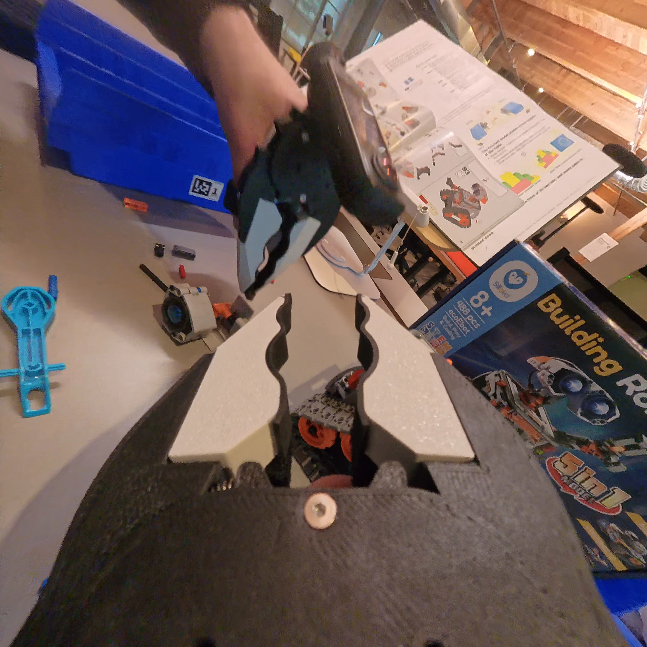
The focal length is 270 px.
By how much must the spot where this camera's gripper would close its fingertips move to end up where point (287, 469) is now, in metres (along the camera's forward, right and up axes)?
(0.076, -0.030, -0.138)

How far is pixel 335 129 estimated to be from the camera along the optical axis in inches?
6.35

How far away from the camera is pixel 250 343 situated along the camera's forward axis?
0.097m

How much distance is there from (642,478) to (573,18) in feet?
20.417

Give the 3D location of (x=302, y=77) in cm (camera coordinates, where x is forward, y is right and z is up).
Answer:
(268.7, -20.9, 243.4)

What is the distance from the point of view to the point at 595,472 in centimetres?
27.0

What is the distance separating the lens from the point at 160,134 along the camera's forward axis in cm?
29.5

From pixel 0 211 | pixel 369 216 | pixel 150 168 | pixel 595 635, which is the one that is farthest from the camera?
pixel 150 168

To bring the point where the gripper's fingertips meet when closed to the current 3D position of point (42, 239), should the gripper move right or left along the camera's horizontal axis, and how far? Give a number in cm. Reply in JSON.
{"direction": "left", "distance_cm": 24.2}

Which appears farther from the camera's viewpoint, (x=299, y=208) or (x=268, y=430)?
(x=299, y=208)

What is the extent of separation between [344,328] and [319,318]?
0.147ft

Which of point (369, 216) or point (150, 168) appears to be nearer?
point (369, 216)

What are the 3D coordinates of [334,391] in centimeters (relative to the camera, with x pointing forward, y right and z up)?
(25.6, 1.0, -6.4)

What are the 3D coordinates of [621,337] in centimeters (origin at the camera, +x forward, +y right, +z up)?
(25.1, 27.6, -1.3)

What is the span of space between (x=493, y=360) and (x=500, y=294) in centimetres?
8.0

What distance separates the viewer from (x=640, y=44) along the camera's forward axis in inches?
132.15

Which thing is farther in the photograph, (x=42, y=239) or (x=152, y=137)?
(x=152, y=137)

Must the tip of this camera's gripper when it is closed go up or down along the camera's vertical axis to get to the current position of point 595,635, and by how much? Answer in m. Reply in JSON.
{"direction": "down", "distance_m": 0.061}

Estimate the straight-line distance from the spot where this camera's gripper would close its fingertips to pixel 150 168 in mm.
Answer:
314

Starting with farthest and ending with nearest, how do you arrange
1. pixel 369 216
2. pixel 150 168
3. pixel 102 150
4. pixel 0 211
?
pixel 150 168
pixel 102 150
pixel 0 211
pixel 369 216

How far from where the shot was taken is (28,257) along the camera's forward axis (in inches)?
8.57

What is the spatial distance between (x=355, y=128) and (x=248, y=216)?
0.103 metres

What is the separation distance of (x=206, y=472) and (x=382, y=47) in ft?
2.279

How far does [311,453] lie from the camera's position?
0.799 feet

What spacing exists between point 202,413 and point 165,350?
194 mm

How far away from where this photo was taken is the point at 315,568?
0.140ft

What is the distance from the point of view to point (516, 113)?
44.0 cm
